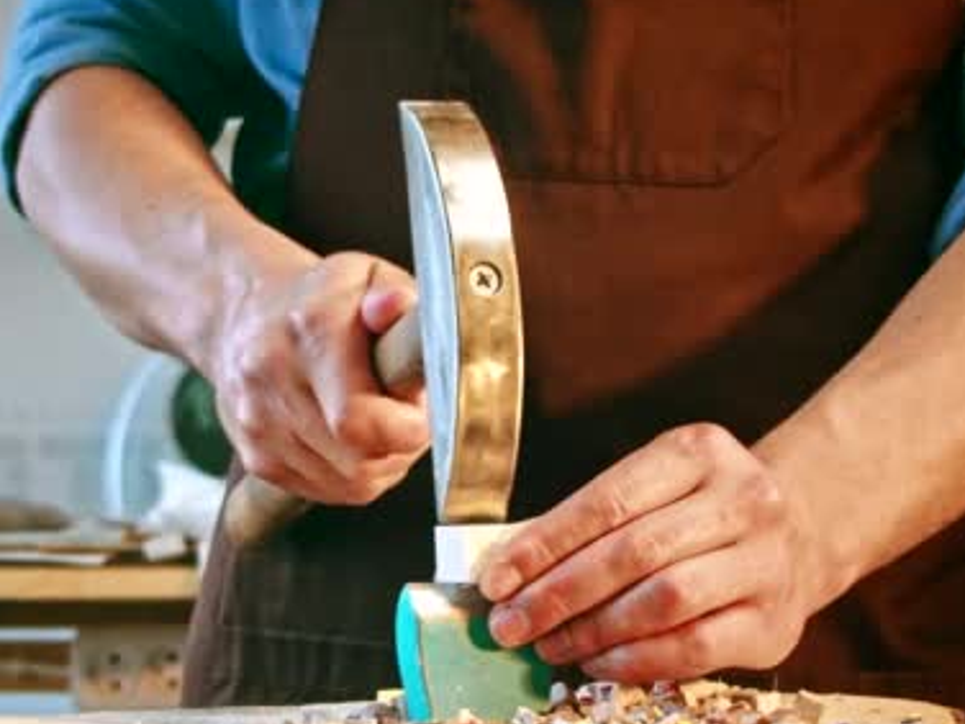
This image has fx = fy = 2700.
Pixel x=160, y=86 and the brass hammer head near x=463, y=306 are 0.62 meters apart.
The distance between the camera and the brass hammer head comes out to 1.18 meters.
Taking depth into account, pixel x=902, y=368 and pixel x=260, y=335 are 0.34 meters apart.
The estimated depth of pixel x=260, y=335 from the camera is 1.43 meters.
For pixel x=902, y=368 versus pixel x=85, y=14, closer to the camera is pixel x=902, y=368.
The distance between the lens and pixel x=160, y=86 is 1.75 meters.
